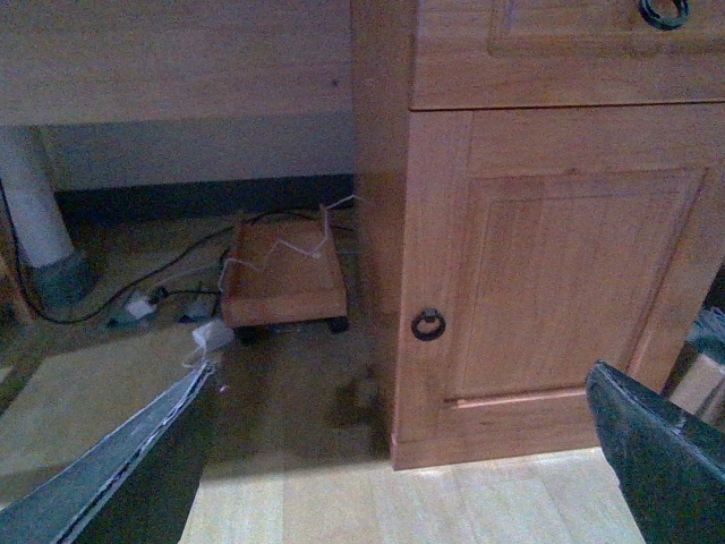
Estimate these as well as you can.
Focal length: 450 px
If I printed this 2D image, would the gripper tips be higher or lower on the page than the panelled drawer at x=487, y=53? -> Lower
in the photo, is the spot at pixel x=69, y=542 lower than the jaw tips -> Yes
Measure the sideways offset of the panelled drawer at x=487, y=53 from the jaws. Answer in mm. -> Right: 96 millimetres
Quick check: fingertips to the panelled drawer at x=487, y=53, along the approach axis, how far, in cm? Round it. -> Approximately 35 centimetres
